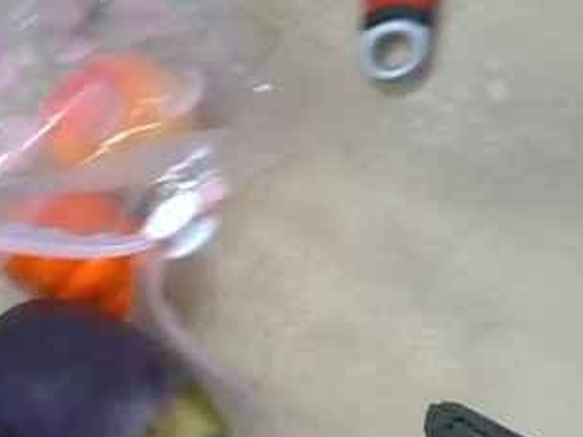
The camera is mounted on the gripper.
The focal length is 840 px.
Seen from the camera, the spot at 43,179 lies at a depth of 37.5 cm.
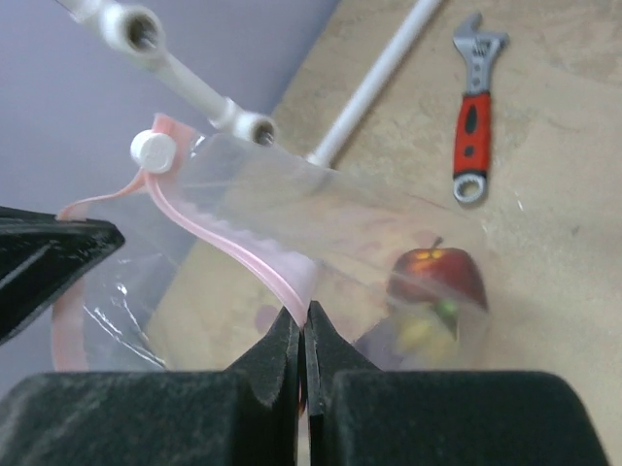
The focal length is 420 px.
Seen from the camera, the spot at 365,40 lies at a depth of 63.1 cm.
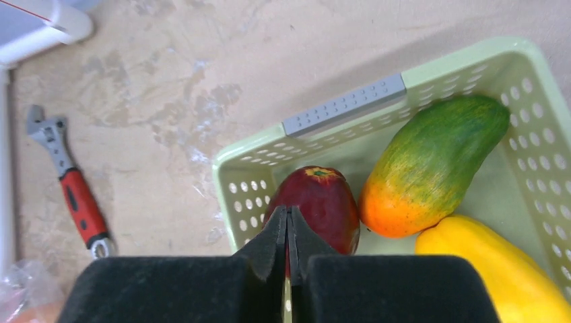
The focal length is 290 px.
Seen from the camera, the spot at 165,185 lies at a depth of 33.9 cm.
